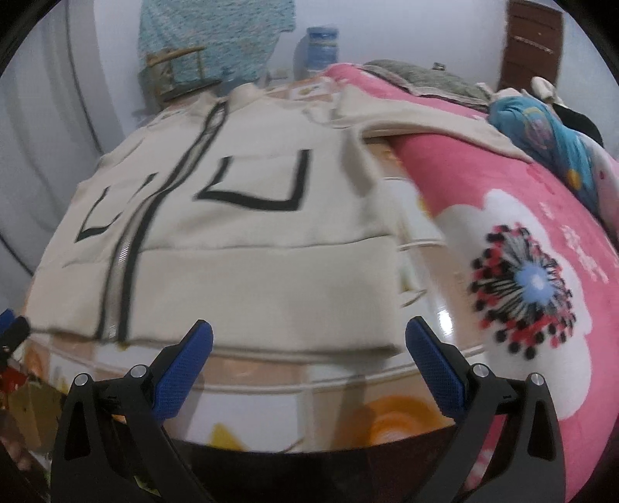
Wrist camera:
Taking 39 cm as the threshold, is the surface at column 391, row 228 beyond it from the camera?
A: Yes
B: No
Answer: B: No
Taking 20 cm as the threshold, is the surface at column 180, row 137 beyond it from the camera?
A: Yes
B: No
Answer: A: Yes
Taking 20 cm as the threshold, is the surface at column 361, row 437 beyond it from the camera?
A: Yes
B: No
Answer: B: No
